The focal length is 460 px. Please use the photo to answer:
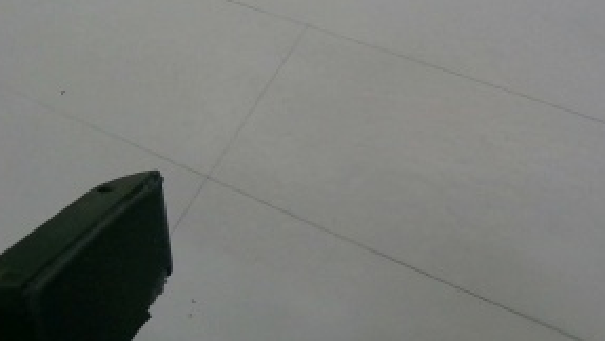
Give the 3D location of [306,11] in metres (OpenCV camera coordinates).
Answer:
(0.003, -0.082, 0.236)

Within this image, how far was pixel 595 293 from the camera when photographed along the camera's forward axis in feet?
0.52

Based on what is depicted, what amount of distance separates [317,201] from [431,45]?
0.10 meters

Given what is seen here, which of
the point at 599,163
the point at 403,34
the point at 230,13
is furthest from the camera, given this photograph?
the point at 230,13

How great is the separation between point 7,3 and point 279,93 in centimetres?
16.9

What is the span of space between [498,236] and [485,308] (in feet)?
0.09

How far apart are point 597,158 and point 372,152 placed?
0.10 meters

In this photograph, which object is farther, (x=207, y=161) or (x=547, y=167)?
(x=207, y=161)

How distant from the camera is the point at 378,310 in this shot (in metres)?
0.17

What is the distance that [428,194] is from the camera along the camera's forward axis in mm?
184

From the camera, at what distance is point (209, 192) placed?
19.8 centimetres

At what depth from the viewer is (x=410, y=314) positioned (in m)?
0.17

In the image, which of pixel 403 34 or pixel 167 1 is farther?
pixel 167 1

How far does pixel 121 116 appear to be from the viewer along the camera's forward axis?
222 mm

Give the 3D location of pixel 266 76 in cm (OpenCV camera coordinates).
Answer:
(-1.6, -4.5, 22.1)

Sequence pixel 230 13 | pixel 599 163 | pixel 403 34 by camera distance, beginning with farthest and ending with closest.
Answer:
pixel 230 13
pixel 403 34
pixel 599 163

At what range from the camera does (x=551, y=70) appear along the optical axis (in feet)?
0.66

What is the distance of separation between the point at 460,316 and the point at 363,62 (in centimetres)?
12.2

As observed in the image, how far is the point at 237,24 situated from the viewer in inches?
9.38

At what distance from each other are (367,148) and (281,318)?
0.257 feet

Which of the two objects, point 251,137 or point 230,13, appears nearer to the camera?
point 251,137

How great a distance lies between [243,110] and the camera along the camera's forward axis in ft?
0.70

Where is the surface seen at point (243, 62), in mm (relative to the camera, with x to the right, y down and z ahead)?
(-28, -53, 227)
